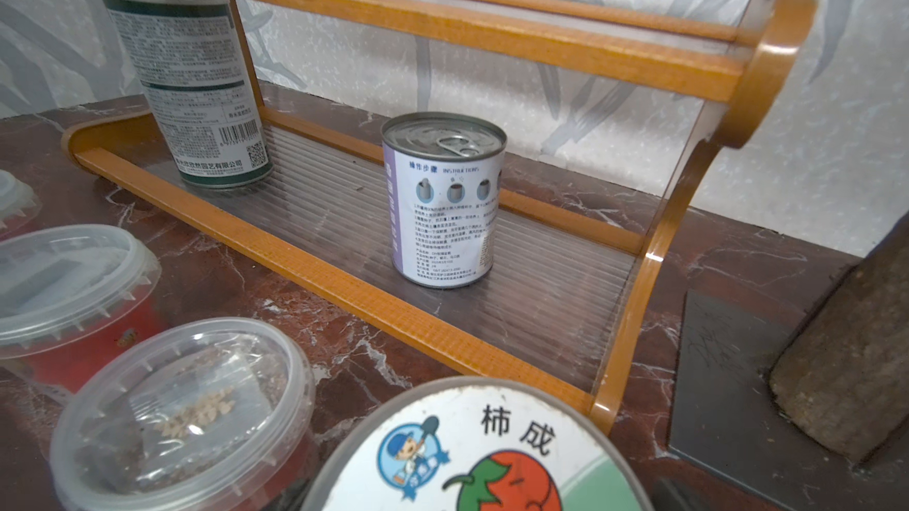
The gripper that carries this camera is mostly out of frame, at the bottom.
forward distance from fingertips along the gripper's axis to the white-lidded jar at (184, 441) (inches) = 0.7
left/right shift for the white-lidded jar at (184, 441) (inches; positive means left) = +3.8
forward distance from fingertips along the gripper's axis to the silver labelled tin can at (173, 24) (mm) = 220
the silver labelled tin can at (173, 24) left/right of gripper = left
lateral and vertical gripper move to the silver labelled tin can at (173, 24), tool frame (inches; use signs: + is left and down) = +8.3, -5.3
